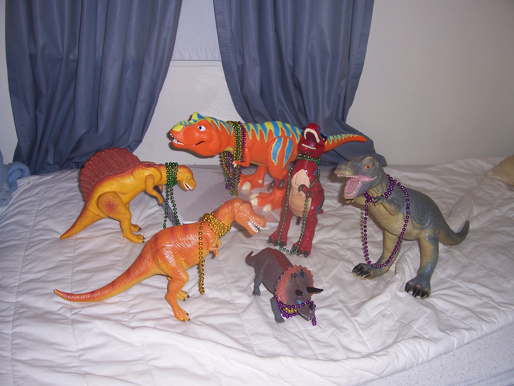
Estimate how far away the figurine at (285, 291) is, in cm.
97.0
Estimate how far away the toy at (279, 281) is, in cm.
97.0
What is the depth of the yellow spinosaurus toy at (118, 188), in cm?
119.0
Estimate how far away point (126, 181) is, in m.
1.14
